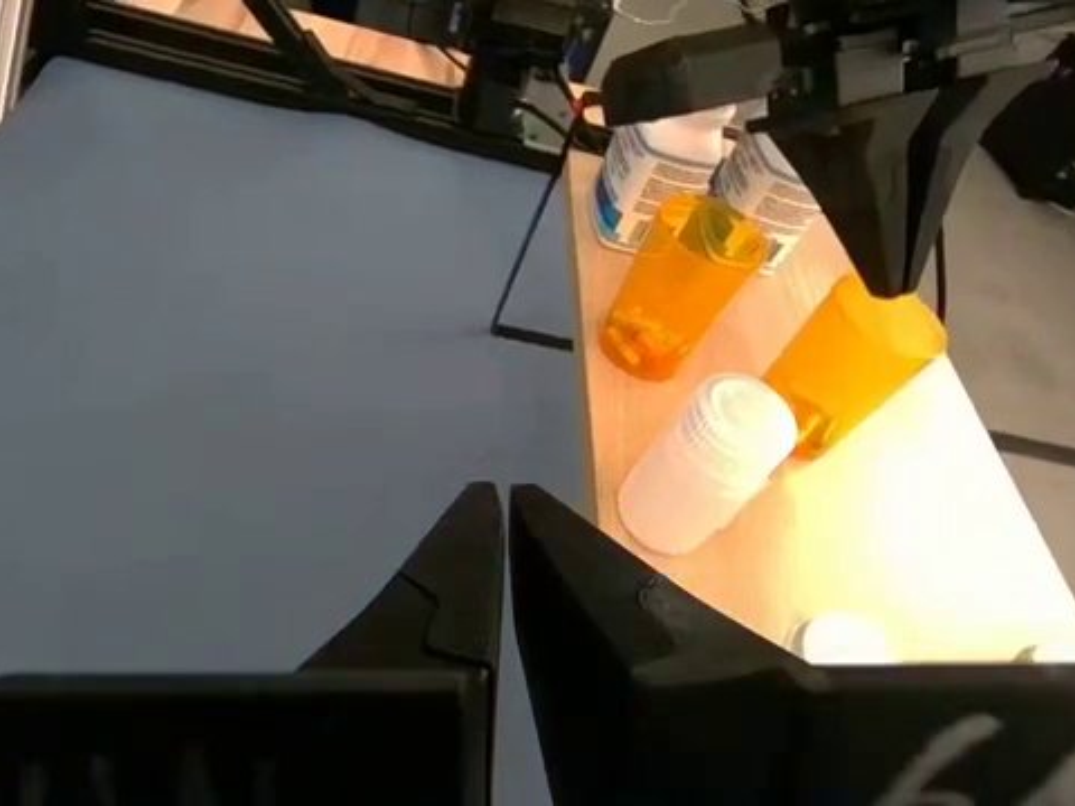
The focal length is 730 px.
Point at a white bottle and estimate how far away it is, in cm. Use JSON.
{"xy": [704, 457], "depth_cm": 20.9}
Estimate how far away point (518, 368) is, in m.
0.49
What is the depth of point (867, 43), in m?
0.23
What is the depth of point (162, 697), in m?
0.03
